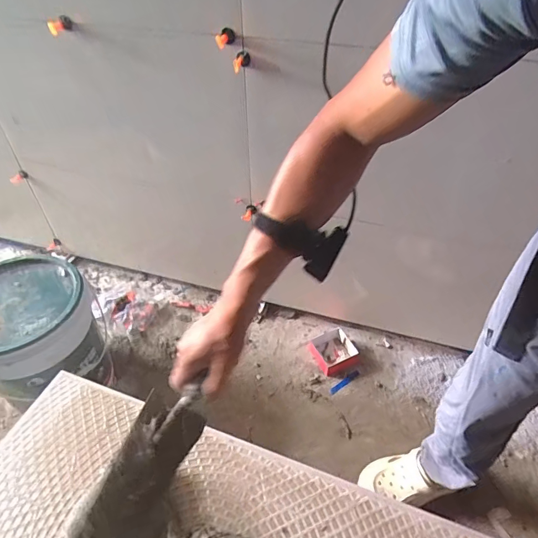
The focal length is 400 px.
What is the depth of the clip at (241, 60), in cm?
84.4
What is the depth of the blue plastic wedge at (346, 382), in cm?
123.6
